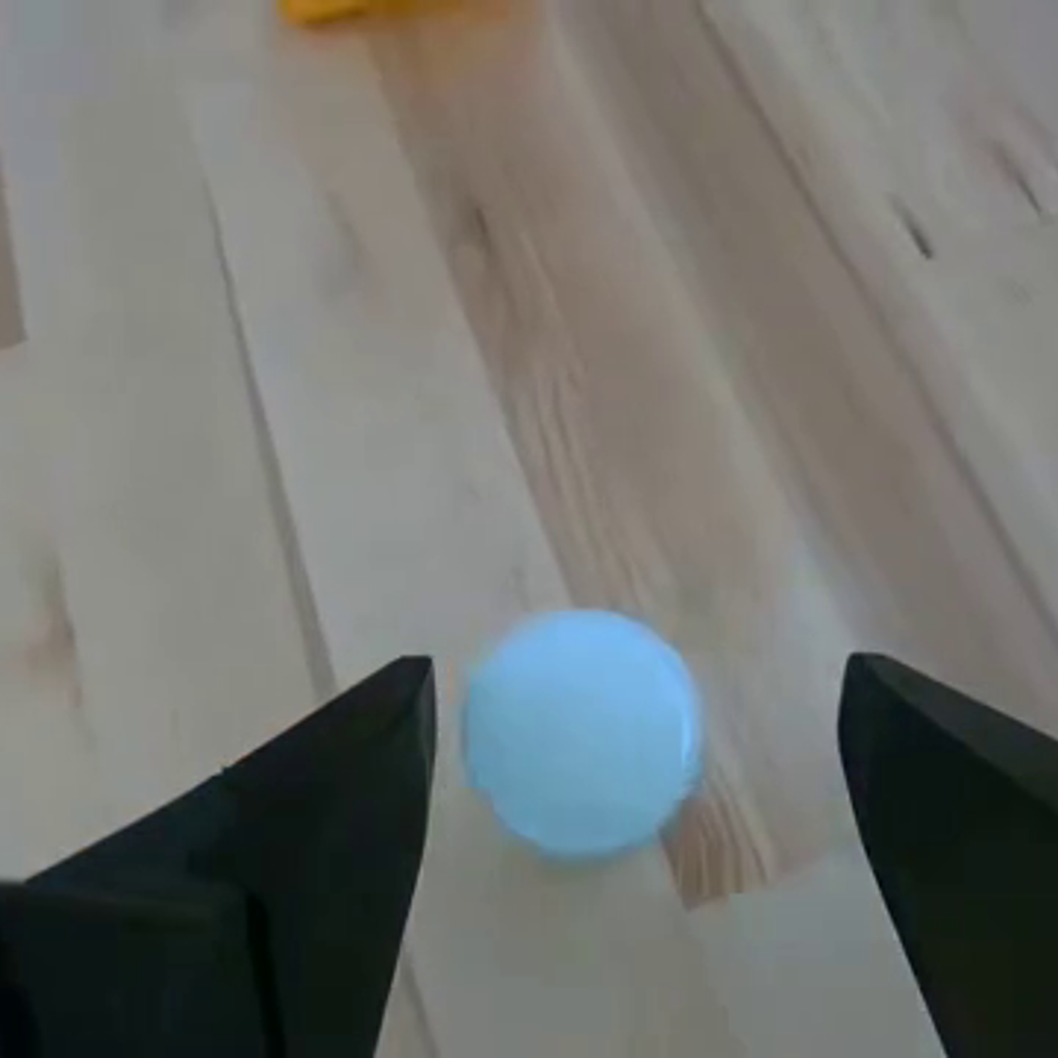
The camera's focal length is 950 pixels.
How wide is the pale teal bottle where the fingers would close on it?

2.6 centimetres.

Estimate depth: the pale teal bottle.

10.4 centimetres.

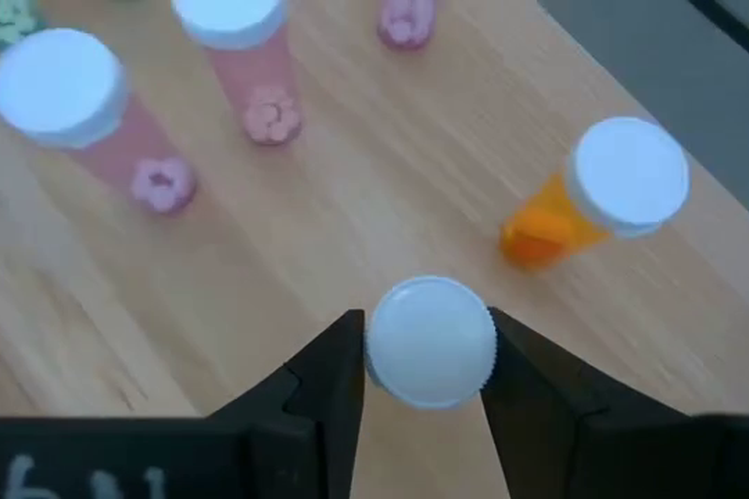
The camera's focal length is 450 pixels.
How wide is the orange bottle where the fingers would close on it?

2.6 centimetres.

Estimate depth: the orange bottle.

8.9 centimetres.

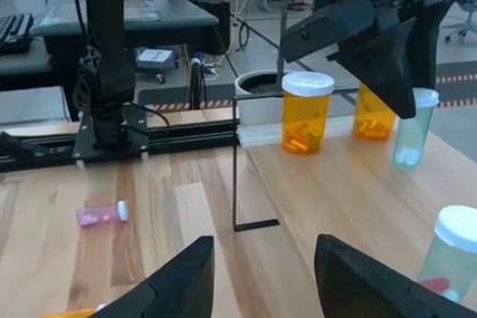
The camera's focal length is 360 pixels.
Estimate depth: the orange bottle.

31.8 centimetres.

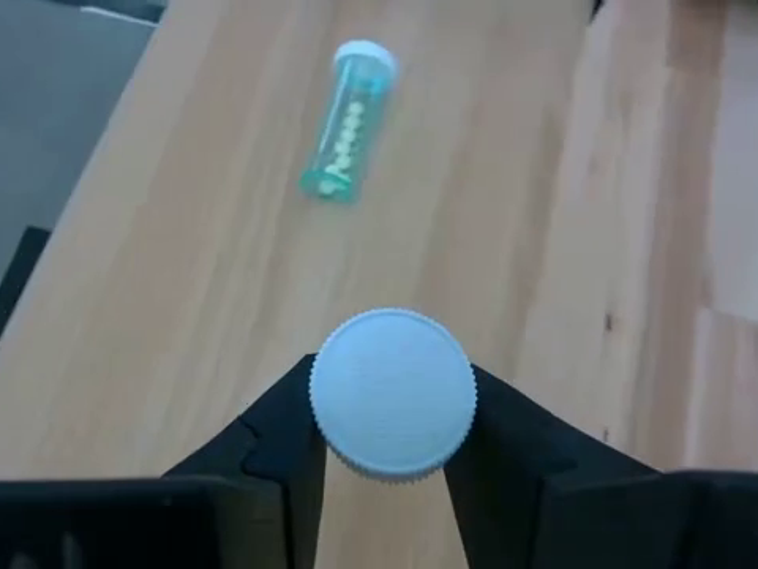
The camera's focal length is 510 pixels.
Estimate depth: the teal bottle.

21.5 centimetres.

